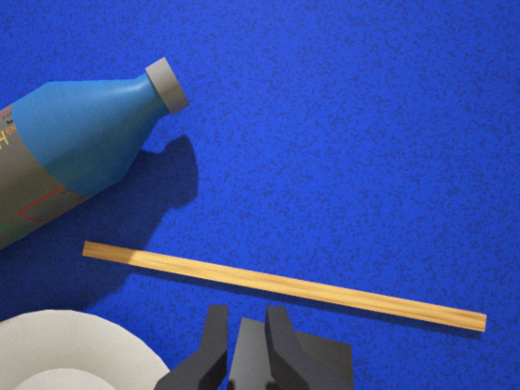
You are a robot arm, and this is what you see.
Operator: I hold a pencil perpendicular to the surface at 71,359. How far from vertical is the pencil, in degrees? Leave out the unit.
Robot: 22
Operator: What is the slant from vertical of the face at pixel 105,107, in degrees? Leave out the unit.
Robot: 60
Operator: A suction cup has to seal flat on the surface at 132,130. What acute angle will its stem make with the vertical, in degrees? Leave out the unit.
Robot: 66
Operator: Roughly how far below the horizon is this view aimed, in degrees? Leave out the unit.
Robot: 80
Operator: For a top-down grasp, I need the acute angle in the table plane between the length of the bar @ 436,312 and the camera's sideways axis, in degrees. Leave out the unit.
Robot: 9
